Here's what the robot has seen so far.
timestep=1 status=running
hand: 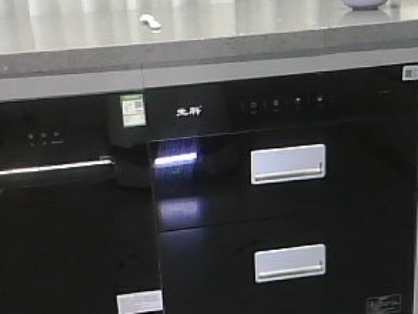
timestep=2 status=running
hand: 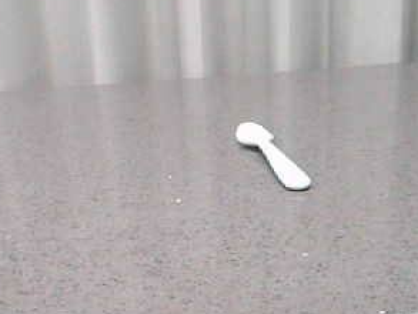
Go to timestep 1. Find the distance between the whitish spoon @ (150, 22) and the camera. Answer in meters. 1.61
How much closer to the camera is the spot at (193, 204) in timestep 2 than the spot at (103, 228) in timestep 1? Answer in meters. 0.96
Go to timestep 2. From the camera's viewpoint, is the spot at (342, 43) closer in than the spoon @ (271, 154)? no
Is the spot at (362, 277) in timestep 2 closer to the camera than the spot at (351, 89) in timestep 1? yes
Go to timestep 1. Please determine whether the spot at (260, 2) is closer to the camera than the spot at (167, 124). no
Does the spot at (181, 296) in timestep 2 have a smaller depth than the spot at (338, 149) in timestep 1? yes
